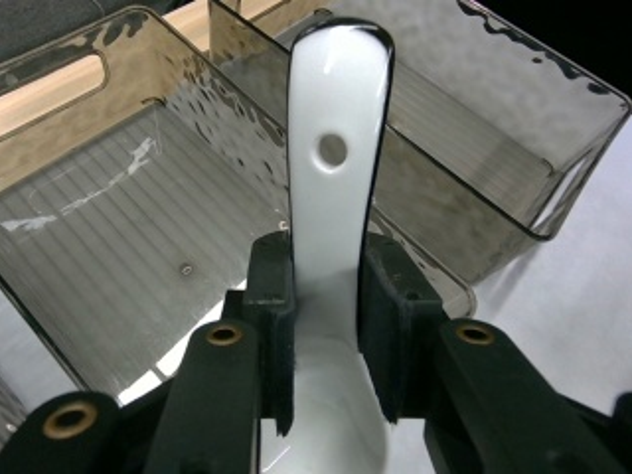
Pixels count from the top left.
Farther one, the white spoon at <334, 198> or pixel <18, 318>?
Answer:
pixel <18, 318>
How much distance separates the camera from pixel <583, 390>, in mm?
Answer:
about 281 mm
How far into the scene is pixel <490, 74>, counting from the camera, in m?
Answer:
about 0.349 m
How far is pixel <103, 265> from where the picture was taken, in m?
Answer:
about 0.252 m
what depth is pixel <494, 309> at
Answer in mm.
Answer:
about 295 mm
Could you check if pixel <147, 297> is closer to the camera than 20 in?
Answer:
yes
